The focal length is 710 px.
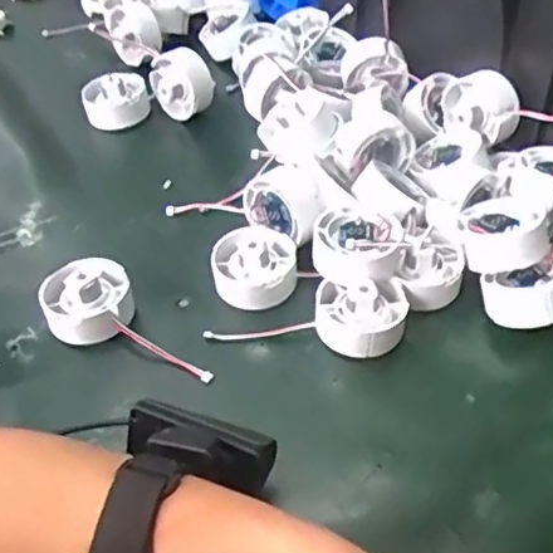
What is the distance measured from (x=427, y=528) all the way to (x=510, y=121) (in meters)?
0.302

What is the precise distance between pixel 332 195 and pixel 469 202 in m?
0.089

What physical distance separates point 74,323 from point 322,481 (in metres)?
0.174

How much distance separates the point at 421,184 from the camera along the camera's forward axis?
1.665 ft

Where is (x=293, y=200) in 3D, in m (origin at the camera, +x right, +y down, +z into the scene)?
(0.011, -0.049, 0.457)

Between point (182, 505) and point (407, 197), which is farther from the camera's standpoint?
point (407, 197)

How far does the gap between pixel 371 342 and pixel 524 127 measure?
0.222 m

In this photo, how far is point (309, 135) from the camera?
0.512 m

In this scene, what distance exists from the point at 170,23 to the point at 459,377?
17.21 inches

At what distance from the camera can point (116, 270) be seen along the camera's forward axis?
46.2cm

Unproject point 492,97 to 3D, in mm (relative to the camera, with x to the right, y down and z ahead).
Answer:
(154, -128, 506)

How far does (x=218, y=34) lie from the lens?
2.190ft

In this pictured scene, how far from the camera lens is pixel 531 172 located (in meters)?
0.466

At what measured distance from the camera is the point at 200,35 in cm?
67.9

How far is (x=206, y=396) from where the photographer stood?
0.414 m

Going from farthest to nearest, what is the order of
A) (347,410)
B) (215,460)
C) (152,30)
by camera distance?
(152,30) → (347,410) → (215,460)

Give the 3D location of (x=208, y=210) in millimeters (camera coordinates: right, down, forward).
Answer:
(-51, -49, 528)

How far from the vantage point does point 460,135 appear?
0.522 metres

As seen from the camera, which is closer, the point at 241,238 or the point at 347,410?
the point at 347,410

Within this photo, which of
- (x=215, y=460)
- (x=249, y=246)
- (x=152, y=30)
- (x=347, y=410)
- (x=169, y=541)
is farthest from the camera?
(x=152, y=30)

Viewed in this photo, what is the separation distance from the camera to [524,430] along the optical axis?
15.06 inches

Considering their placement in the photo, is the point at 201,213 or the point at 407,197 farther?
the point at 201,213

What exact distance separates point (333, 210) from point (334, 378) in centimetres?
10.9
